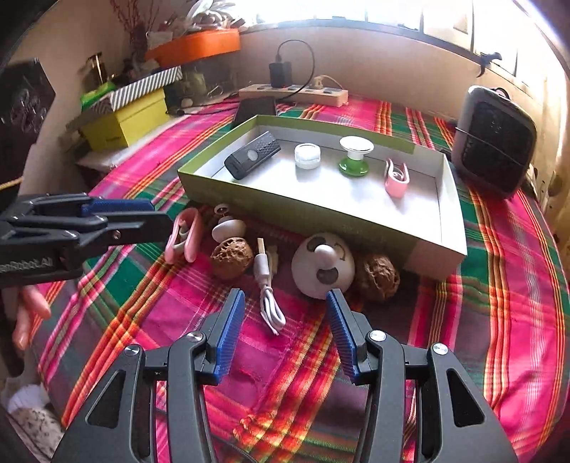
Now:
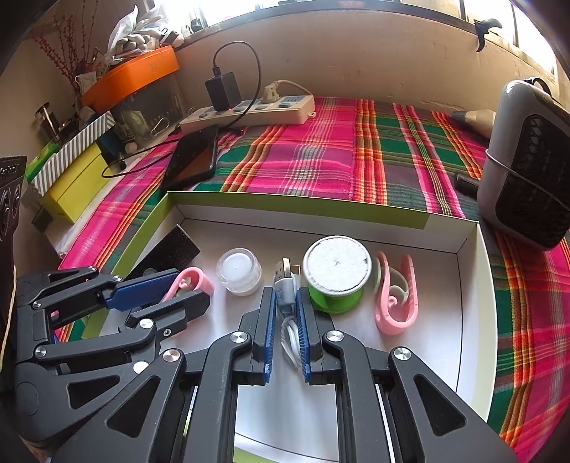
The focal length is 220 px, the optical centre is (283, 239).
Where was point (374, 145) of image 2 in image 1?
[387, 126]
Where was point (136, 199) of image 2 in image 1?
[207, 129]
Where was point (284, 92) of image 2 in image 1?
[326, 84]
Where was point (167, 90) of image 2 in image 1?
[227, 64]
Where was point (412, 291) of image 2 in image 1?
[405, 175]
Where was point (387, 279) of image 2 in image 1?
[391, 166]
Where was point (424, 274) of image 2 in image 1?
[413, 177]
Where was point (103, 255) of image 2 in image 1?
[176, 156]
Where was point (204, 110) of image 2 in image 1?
[261, 85]
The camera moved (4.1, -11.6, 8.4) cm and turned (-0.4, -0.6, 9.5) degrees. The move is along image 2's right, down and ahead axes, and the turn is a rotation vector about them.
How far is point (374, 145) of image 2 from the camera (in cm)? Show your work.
In image 1: (387, 126)
Lens distortion: too large to triangulate
Depth by eye ≈ 22.6 cm
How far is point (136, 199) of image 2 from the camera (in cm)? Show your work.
In image 1: (207, 129)
Lens distortion: too large to triangulate
Depth by eye ≈ 24.8 cm
